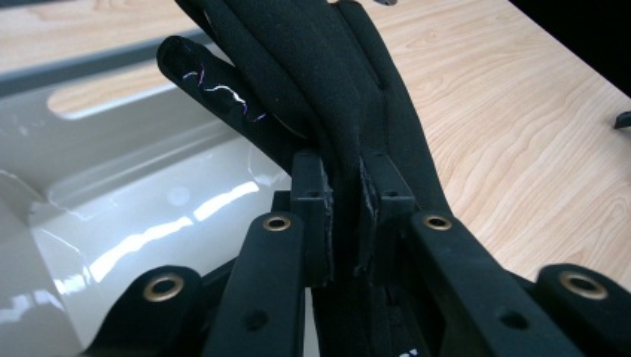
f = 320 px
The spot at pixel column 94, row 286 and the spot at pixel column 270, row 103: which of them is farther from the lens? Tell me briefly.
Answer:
The spot at pixel column 94, row 286.
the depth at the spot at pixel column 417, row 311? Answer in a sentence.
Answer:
It's about 2.7 inches away.
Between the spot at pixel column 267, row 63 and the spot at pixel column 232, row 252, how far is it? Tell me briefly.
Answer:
roughly 6.5 inches
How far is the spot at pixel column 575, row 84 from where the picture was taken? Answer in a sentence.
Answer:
The depth is 18.9 inches.
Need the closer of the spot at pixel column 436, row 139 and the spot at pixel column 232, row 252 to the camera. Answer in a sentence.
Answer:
That would be the spot at pixel column 232, row 252.
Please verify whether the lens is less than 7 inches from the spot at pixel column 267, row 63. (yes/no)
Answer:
yes
